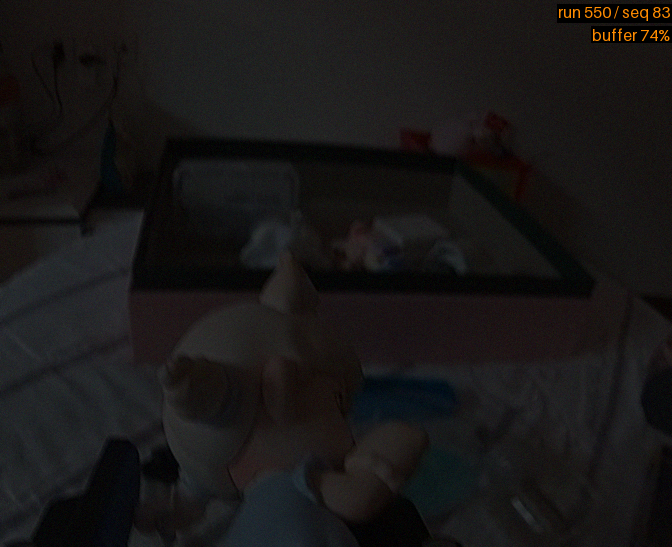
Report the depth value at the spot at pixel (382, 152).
0.491 m
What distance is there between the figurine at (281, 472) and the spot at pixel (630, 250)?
2.150 m
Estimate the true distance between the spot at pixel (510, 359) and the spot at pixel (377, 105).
1.246 m
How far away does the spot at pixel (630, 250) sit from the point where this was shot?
1.883 m
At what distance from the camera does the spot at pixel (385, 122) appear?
1.489 m
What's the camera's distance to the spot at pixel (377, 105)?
1.460 m
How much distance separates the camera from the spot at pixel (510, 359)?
0.327 m
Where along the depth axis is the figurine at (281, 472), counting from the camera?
0.090 m
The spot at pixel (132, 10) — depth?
1.201 m
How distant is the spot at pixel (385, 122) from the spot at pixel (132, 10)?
0.751 m
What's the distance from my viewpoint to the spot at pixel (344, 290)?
0.277 m
